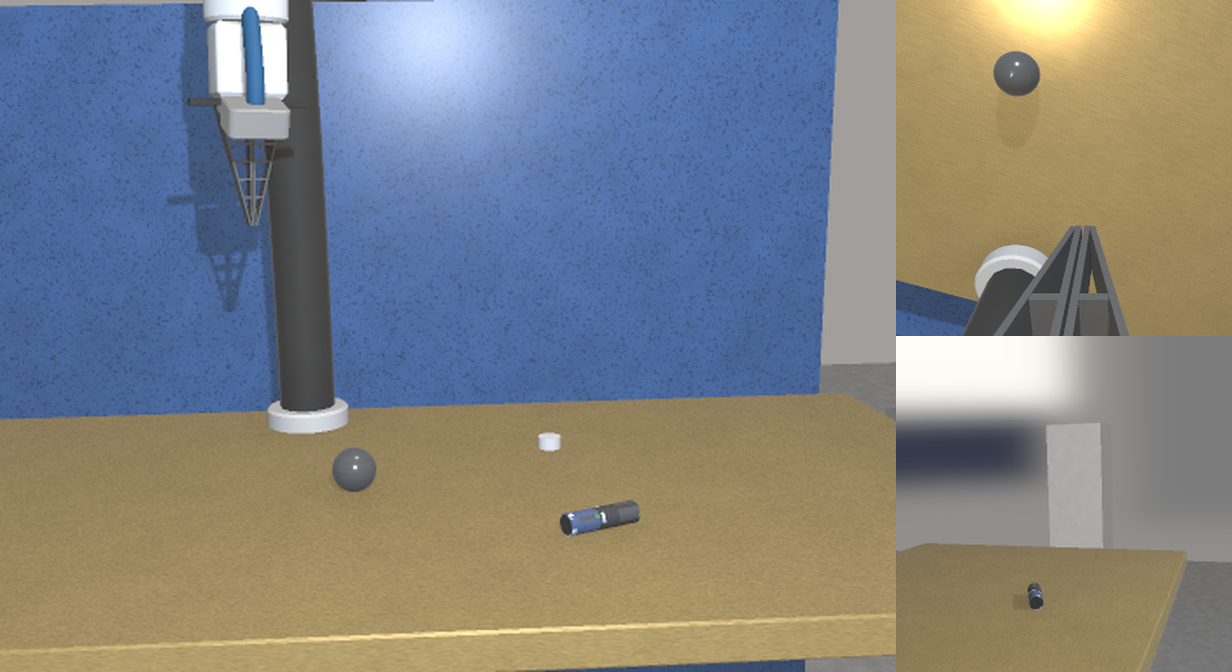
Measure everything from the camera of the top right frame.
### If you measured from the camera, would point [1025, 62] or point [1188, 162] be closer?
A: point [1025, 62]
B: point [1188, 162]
A

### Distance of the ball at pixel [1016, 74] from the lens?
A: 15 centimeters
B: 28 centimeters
B

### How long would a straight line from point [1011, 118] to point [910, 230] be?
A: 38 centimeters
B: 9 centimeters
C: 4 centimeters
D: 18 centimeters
D

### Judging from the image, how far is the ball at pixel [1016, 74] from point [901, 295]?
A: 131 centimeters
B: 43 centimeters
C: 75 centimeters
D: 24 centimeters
B

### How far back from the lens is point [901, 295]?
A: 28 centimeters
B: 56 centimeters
B

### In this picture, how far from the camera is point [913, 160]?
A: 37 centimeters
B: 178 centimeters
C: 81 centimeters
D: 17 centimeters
A

